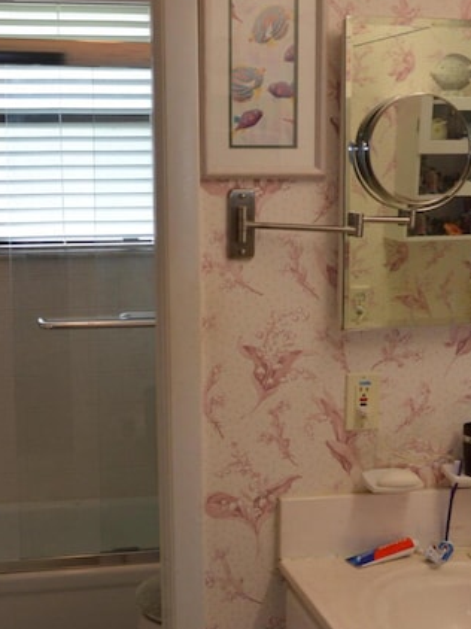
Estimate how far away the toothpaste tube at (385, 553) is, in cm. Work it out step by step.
Edges: (347, 564), (415, 544)
Physical span ≈ 13.8 cm
Span in the image = sqrt((415 - 347)^2 + (564 - 544)^2) = 71 px
Focal length ≈ 1150 px
Depth = focal length * physical span / span in the image = 1150 * 13.8 / 71 = 223.5 cm
